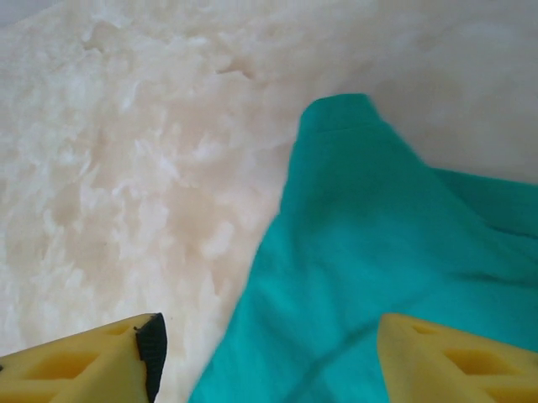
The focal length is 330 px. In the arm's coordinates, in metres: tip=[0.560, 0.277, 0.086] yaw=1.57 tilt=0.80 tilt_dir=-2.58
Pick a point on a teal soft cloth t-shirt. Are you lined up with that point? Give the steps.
Teal soft cloth t-shirt: at (378, 232)
Going straight down, the gripper lands at: (337, 308)
Gap right in the picture ≈ 0.020 m
Gap up in the picture ≈ 0.032 m
Picture right, in the arm's axes = (cos(yaw), sin(yaw)) = (cos(1.57), sin(1.57)) = (0.001, 1.000)
Picture up, in the arm's axes = (-sin(yaw), cos(yaw)) = (-1.000, 0.001)
Move = gap right × picture right + gap up × picture up = 0.020 × (0.001, 1.000) + 0.032 × (-1.000, 0.001) = (-0.032, 0.020) m
Target = tip + move = (0.560, 0.277) + (-0.032, 0.020) = (0.528, 0.297) m
Length of the move = √((-0.032)² + 0.020²) = 0.038 m
Lined up (within 0.02 m)? 0.038 ≥ 0.02, so no
